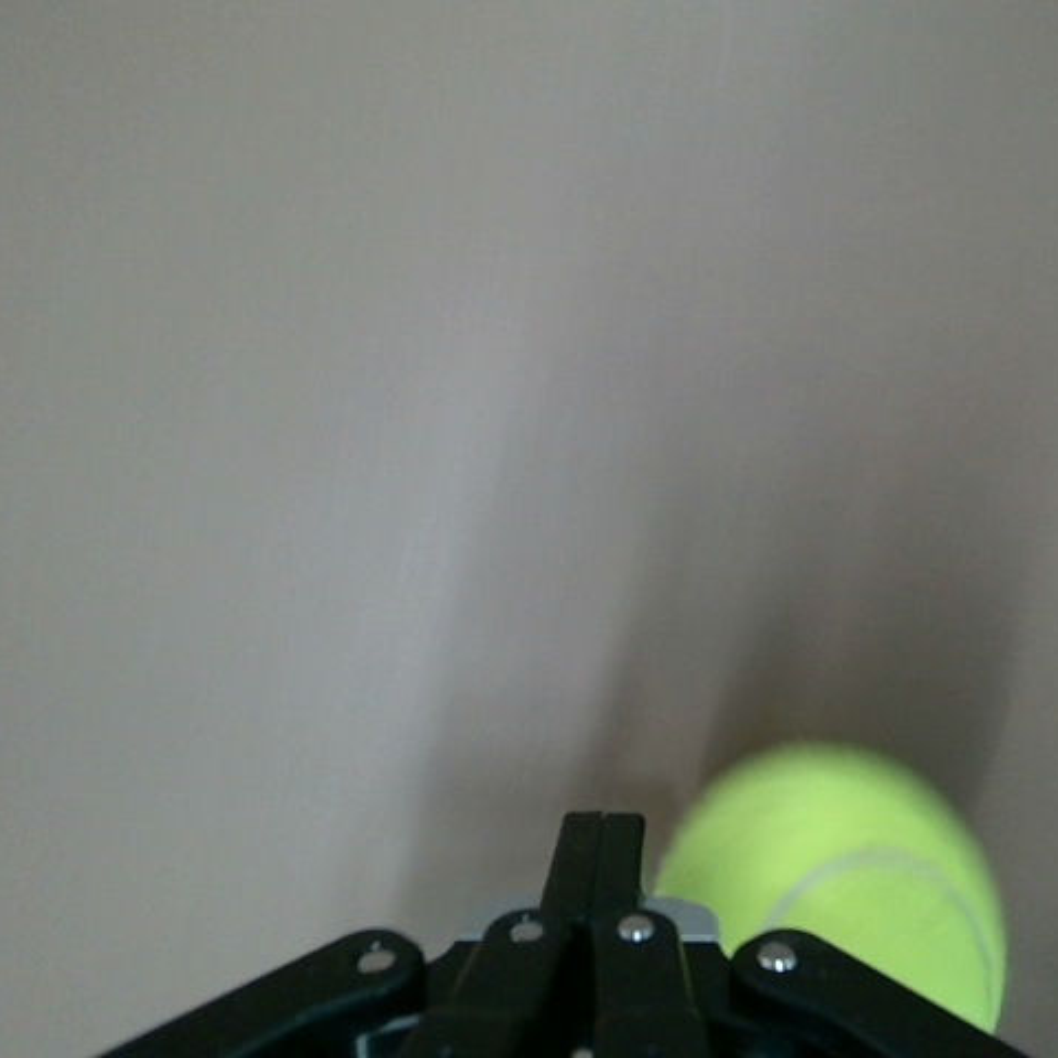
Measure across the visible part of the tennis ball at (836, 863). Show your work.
Physical span ~ 6.4 cm
Endpoints: (687, 817), (1001, 914)
Apparent span = sqrt((1001 - 687)**2 + (914 - 817)**2) = 329 px
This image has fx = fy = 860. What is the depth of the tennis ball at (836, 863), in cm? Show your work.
Distance = focal length * physical span / apparent span = 860 * 6.4 / 329 = 16.7 cm
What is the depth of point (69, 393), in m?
0.180
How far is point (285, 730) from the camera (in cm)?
17.8
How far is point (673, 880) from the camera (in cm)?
16.2
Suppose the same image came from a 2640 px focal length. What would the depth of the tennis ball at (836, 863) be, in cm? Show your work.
Distance = focal length * physical span / apparent span = 2640 * 6.4 / 329 = 51.4 cm
